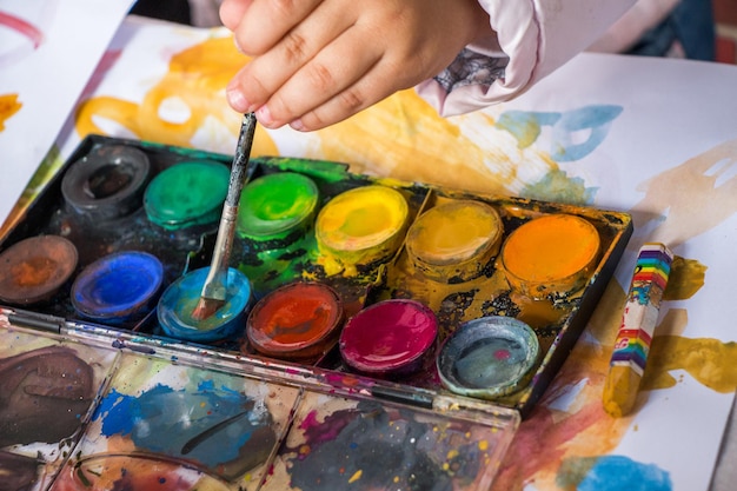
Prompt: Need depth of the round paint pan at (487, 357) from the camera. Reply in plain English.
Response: I'd say 38.9 centimetres.

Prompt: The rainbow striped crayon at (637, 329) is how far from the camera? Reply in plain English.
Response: The rainbow striped crayon at (637, 329) sits about 37.8 centimetres away.

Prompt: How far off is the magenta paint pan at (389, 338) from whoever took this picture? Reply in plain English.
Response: Close to 39.8 centimetres.

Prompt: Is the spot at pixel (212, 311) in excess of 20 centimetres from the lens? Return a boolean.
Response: true

